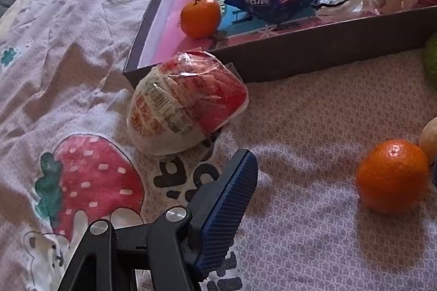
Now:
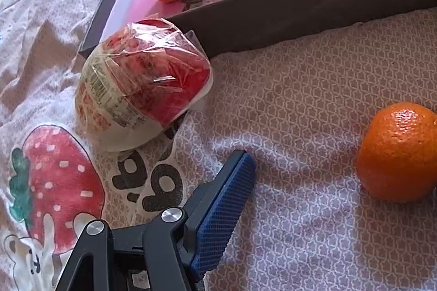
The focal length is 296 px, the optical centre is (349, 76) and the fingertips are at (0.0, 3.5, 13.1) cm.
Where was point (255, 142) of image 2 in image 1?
[280, 149]
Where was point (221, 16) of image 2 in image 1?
[247, 53]
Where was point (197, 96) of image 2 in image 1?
[236, 112]
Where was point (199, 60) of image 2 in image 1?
[238, 85]
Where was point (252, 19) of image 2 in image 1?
[275, 57]
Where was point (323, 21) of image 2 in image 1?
[329, 60]
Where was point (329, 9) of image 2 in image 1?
[334, 51]
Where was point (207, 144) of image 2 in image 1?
[241, 149]
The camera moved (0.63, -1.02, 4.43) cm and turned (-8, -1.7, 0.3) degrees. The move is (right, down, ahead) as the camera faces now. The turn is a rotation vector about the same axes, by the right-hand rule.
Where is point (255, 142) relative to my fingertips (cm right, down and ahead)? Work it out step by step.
In image 1: (280, 149)
Lens distortion: small
Corrected for the turn = (280, 149) rotated by (8, 1.7, -0.3) degrees = (291, 106)
Disparity in x = 291 - 255 = 36 px
Pixels from centre = 291 - 349 = -58 px
Depth = (focal length * move right - pixels from centre * move ahead) / disparity = (296 * 0.63 - (-58) * 4.43) / 36 = (186.48 - (-256.94)) / 36 = 443.42 / 36 = 12.3 cm
Right of the camera ≈ -4.1 cm
Down from the camera ≈ 2.9 cm
Offset = (right, down, depth) - fingertips = (-4.1, 2.9, 12.3) - (0.0, 3.5, 13.1) = (-4.1, -0.6, -0.8) cm
Between the fingers? maybe
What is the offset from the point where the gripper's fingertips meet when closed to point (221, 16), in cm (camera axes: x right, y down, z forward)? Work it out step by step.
In image 1: (247, 53)
Lens distortion: too large to triangulate
Depth ≈ 13.2 cm
Right of the camera ≈ -6.2 cm
Down from the camera ≈ -2.9 cm
Offset = (right, down, depth) - fingertips = (-6.2, -2.9, 13.2) - (0.0, 3.5, 13.1) = (-6.2, -6.4, 0.1) cm
Between the fingers? no
